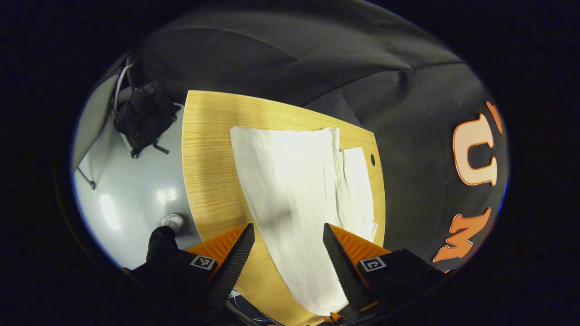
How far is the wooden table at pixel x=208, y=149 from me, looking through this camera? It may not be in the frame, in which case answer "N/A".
approx. 14.9 cm
